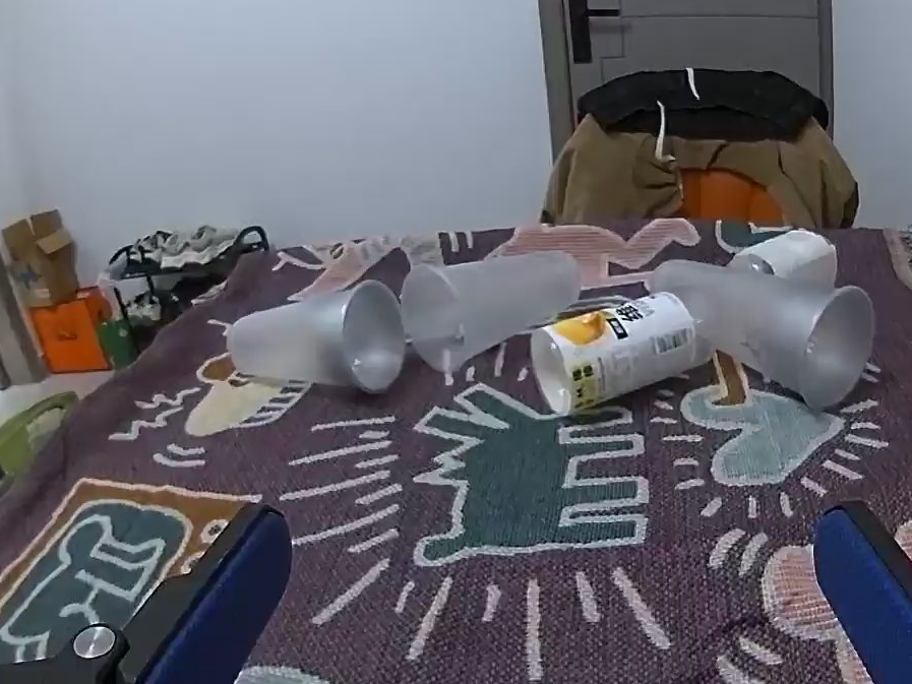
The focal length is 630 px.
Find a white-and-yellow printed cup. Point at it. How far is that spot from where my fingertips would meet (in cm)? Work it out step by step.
Where the fingertips would meet: pixel (555, 500), depth ≈ 12.9 cm
White-and-yellow printed cup: pixel (613, 352), depth ≈ 41.3 cm
Ahead = object depth - fingertip depth = 41.3 - 12.9 = 28.4 cm
Right of the fingertips ≈ 4.1 cm
Down from the fingertips ≈ -2.0 cm
Total distance = sqrt(ahead^2 + right^2 + down^2) = sqrt(28.4^2 + 4.1^2 + (-2.0)^2) = 28.8 cm
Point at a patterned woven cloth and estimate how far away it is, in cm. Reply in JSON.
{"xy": [542, 545], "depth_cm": 32.4}
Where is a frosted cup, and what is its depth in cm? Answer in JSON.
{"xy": [318, 336], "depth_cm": 45.2}
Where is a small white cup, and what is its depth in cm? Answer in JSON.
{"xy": [786, 258], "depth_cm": 50.3}
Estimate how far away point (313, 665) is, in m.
0.257
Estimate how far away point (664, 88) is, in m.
1.192
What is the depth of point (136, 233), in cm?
206.1
